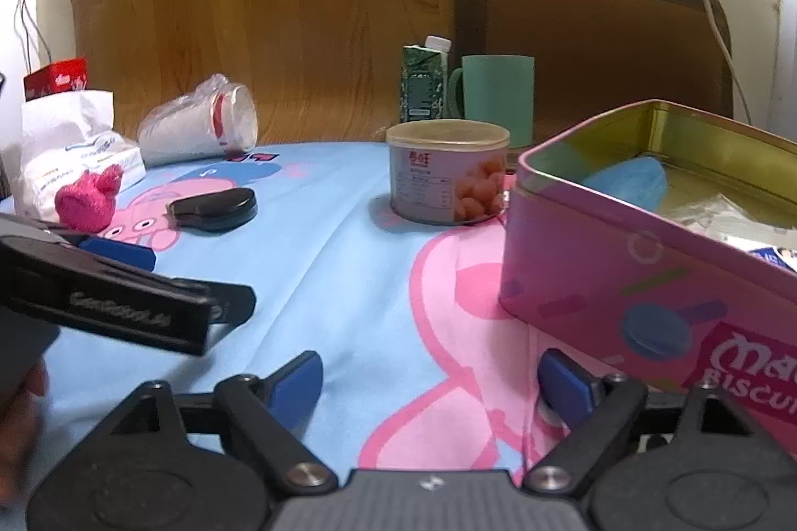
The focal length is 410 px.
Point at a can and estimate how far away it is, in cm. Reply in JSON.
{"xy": [446, 166], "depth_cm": 24.7}
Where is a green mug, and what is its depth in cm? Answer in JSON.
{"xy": [499, 84], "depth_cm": 39.6}
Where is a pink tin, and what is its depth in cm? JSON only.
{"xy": [657, 300], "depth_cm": 13.0}
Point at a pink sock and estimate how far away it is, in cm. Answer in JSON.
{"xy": [87, 203], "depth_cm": 25.2}
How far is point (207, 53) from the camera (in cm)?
48.5
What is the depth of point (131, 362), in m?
0.15
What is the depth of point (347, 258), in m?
0.23
